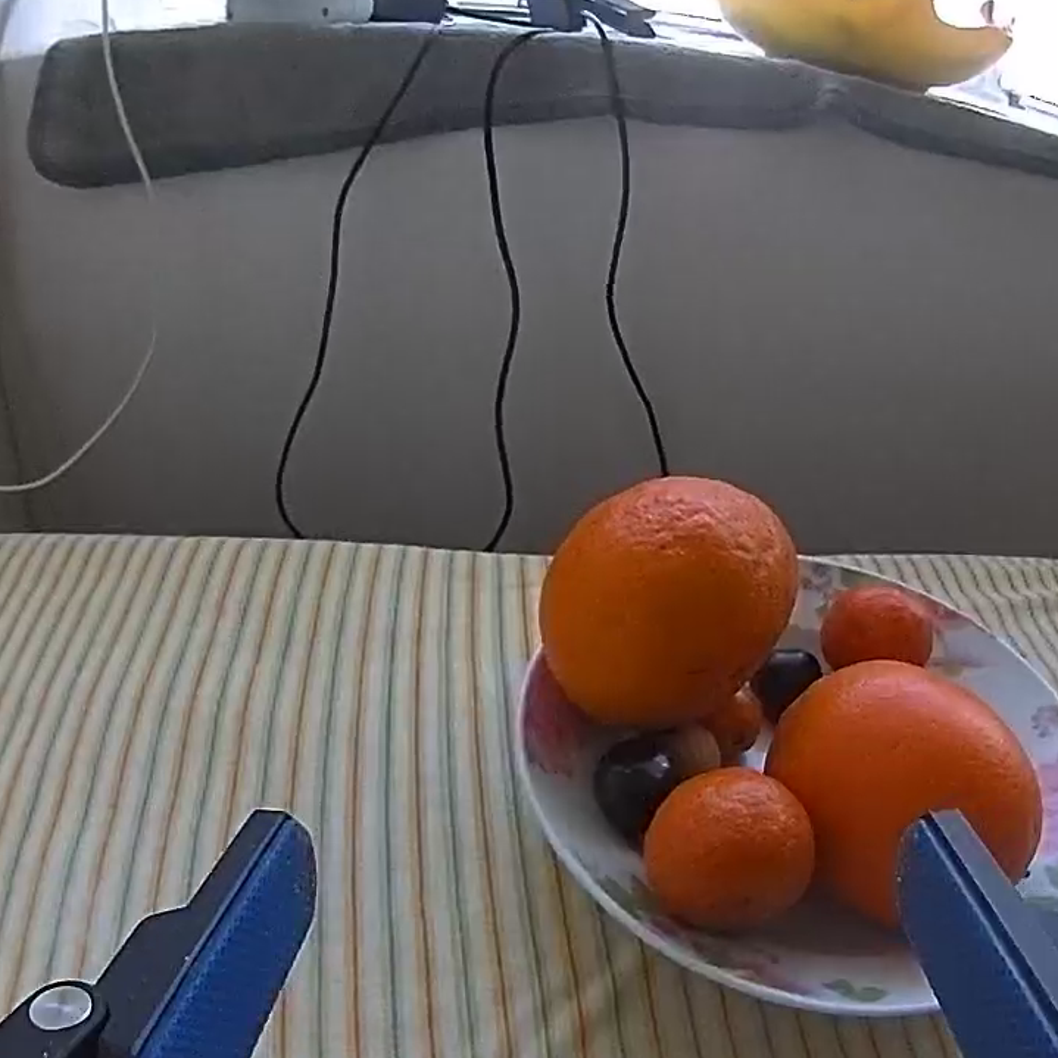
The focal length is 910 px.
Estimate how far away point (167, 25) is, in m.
0.37
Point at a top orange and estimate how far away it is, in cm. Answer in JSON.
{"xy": [670, 599], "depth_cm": 21.8}
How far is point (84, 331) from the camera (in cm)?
43.5
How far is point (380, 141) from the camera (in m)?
0.40
